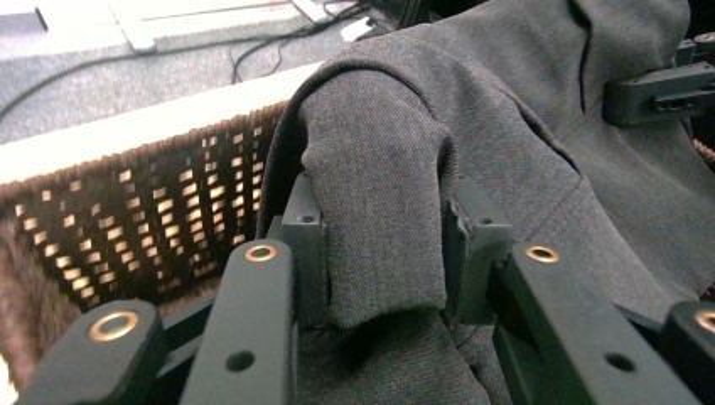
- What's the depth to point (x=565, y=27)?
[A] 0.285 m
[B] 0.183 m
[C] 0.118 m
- [B] 0.183 m
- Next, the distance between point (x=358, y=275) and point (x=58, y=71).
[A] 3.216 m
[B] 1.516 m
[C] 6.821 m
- [B] 1.516 m
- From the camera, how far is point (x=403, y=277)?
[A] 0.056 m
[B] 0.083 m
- [B] 0.083 m
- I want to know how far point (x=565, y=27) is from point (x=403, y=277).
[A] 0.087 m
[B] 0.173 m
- [B] 0.173 m
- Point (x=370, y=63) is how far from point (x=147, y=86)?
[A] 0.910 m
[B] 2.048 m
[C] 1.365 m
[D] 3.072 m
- [C] 1.365 m
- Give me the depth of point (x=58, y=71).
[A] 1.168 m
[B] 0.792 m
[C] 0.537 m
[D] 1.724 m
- [A] 1.168 m
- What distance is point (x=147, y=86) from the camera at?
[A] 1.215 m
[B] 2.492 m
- [A] 1.215 m
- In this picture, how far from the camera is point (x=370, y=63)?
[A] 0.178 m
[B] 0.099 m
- [B] 0.099 m
